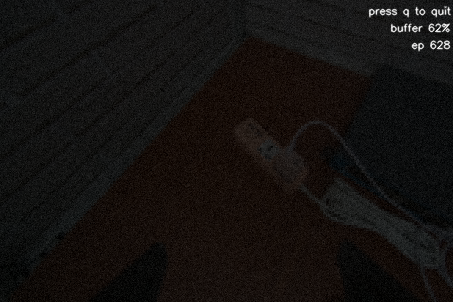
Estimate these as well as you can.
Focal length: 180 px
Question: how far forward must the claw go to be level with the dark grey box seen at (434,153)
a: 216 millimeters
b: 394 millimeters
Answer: a

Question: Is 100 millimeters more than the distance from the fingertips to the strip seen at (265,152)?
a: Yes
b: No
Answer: b

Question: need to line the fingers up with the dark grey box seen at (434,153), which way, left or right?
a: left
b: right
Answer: b

